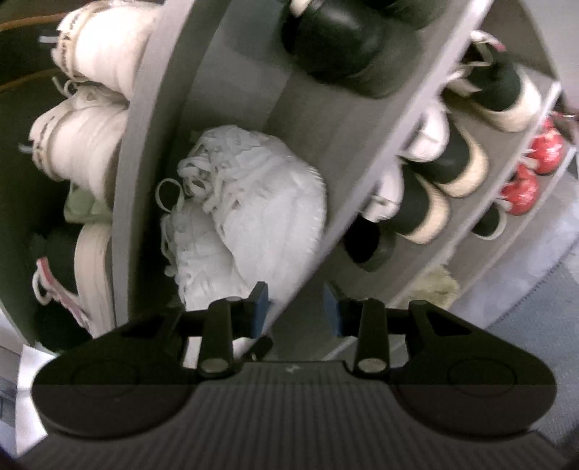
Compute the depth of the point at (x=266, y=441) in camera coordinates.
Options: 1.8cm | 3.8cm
3.8cm
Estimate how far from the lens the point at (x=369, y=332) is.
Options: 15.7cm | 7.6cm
7.6cm
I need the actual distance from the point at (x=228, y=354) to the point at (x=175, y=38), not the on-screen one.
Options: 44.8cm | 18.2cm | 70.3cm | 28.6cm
18.2cm
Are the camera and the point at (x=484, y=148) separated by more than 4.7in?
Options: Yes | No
Yes
